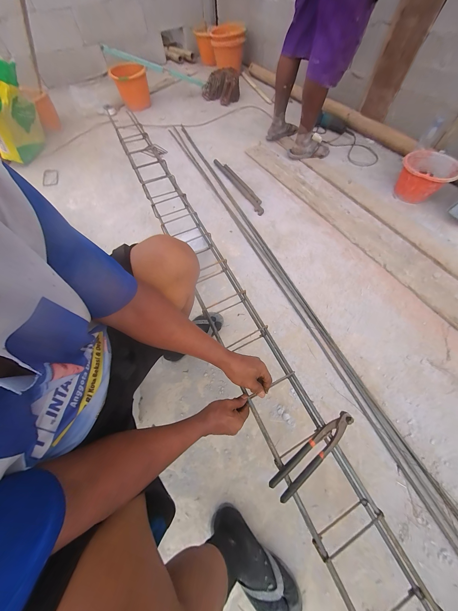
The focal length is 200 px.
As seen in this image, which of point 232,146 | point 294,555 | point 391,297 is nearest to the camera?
point 294,555

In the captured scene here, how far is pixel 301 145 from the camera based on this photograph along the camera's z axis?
4.319 feet

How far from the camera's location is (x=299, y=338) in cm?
79.0

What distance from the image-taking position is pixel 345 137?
1489 mm

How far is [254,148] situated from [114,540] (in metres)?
1.943

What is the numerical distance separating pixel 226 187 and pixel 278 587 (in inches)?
63.87

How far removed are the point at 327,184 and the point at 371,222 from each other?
14.57 inches

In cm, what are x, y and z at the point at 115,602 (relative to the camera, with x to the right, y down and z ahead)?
(-11.6, 30.3, 20.7)

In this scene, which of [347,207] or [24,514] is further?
[347,207]

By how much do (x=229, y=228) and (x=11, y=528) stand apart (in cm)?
111.2

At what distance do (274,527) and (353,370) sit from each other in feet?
1.681

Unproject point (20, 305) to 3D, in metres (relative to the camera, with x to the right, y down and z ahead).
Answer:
(-0.200, 0.000, 0.195)

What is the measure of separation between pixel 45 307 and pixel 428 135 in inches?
70.56

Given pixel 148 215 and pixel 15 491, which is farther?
pixel 148 215

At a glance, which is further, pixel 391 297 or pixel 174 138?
pixel 174 138

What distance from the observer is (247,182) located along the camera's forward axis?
1.346 metres

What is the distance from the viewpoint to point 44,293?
0.208 meters

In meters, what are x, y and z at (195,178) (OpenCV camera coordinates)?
(-0.226, -0.854, 1.372)

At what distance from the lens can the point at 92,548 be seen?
246 millimetres

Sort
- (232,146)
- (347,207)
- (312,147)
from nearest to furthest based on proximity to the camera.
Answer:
1. (347,207)
2. (312,147)
3. (232,146)

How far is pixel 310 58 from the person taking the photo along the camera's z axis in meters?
1.226

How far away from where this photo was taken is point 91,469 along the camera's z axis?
0.838ft

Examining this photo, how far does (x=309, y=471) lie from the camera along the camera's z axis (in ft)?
1.366
